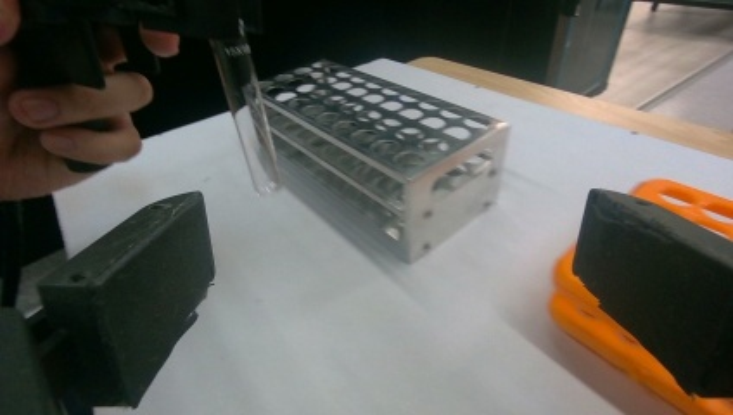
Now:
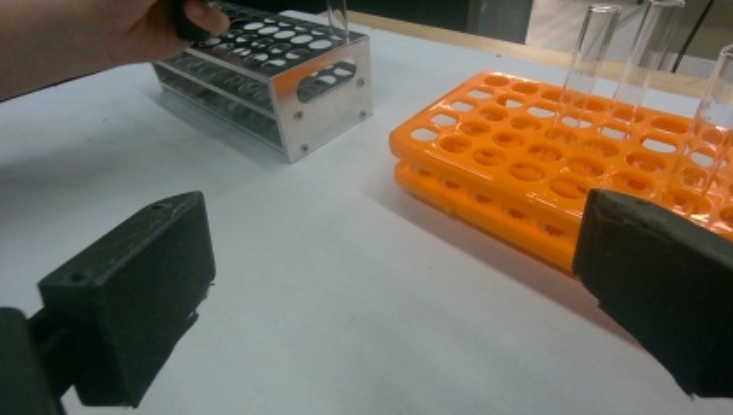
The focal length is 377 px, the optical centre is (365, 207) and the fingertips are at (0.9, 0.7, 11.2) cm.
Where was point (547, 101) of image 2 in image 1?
out of view
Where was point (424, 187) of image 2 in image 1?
[592, 335]
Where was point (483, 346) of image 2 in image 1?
out of view
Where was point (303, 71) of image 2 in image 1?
[441, 170]
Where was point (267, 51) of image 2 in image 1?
[395, 136]
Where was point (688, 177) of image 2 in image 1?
out of view
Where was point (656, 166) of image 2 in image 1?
out of view
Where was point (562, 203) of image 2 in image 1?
out of view
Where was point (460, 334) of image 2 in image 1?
out of view
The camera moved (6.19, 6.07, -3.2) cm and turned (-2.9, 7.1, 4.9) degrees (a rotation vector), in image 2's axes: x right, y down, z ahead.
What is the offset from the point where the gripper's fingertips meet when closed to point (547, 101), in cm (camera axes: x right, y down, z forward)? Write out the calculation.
In image 1: out of view, so can't triangulate
Depth by eye: about 25.2 cm
Right of the camera = (x - centre x) * depth / focal length = (547 - 365) * 25.2 / 377 = 12.2 cm
Down from the camera = (y - centre y) * depth / focal length = (101 - 207) * 25.2 / 377 = -7.1 cm
Offset = (right, down, depth) - fingertips = (12.2, -7.1, 25.2) - (0.9, 0.7, 11.2) = (11.3, -7.8, 14.0) cm
Would the fingertips close on that exact spot? no
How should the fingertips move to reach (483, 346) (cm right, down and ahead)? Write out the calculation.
In image 1: out of view, so can't triangulate
Depth by eye: about 18.1 cm
Right of the camera = (x - centre x) * depth / focal length = (483 - 365) * 18.1 / 377 = 5.7 cm
Down from the camera = (y - centre y) * depth / focal length = (346 - 207) * 18.1 / 377 = 6.7 cm
Offset = (right, down, depth) - fingertips = (5.7, 6.7, 18.1) - (0.9, 0.7, 11.2) = (4.8, 6.0, 6.9) cm
Would the fingertips close on that exact spot? no
